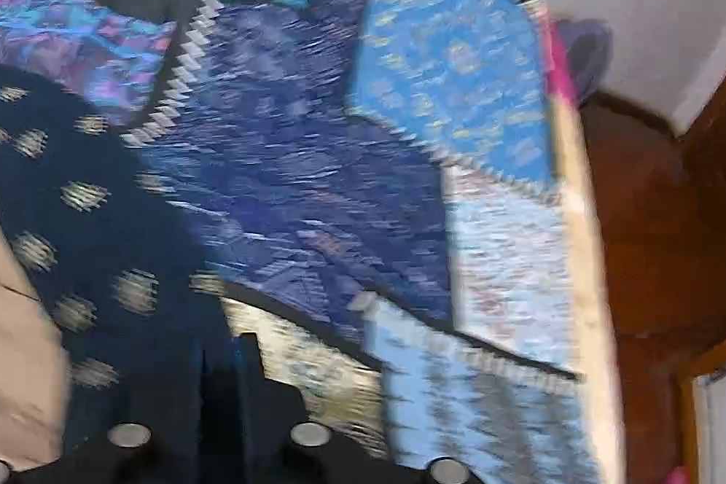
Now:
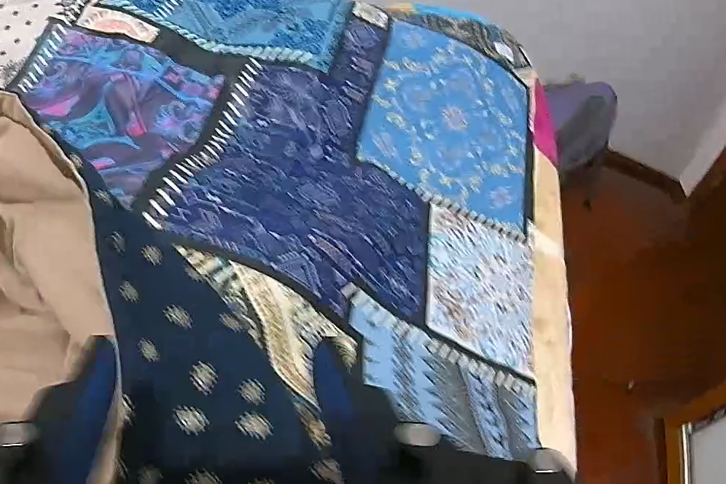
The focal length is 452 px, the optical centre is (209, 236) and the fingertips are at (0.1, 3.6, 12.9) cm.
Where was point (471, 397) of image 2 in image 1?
[521, 421]
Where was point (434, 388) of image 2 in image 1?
[481, 420]
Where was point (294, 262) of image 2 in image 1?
[286, 274]
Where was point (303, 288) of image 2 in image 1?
[301, 313]
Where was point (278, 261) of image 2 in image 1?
[261, 277]
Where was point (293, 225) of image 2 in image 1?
[279, 217]
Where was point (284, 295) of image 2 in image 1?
[275, 331]
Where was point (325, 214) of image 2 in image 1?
[320, 193]
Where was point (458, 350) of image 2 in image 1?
[499, 356]
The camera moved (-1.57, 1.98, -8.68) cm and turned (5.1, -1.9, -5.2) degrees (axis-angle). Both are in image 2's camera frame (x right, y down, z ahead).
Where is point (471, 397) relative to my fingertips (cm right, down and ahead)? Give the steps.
In image 1: (521, 421)
Lens distortion: too large to triangulate
Depth ≈ 25.0 cm
Right of the camera ≈ 17.4 cm
Down from the camera ≈ 10.7 cm
Offset = (right, down, depth) - fingertips = (17.4, 10.7, 25.0) - (0.1, 3.6, 12.9) = (17.3, 7.1, 12.1) cm
If I closed now, would that point be between the fingertips? no
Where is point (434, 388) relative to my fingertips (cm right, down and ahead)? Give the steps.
In image 1: (481, 420)
Lens distortion: too large to triangulate
Depth ≈ 24.3 cm
Right of the camera ≈ 13.9 cm
Down from the camera ≈ 9.4 cm
Offset = (right, down, depth) - fingertips = (13.9, 9.4, 24.3) - (0.1, 3.6, 12.9) = (13.8, 5.8, 11.4) cm
If I closed now, would that point be between the fingertips? no
